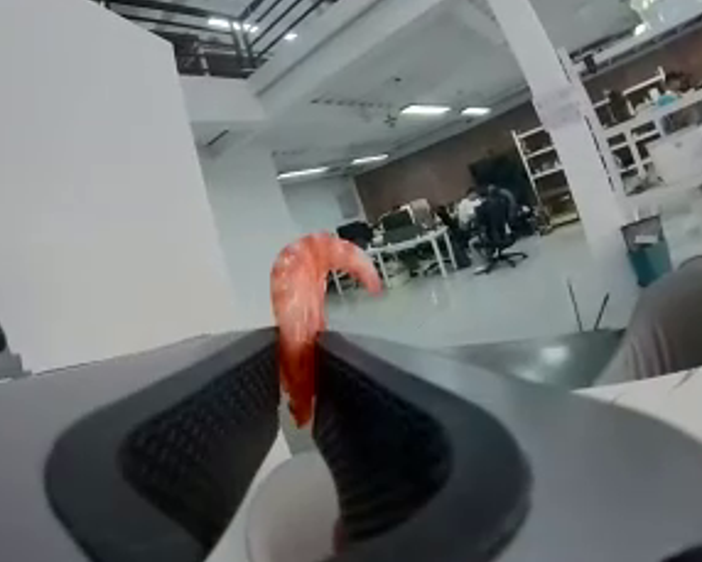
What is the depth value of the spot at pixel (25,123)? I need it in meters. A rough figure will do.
Approximately 0.68 m.

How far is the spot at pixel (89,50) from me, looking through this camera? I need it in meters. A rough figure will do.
Approximately 0.84 m.

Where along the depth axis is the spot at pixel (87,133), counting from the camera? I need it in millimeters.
Approximately 833 mm.

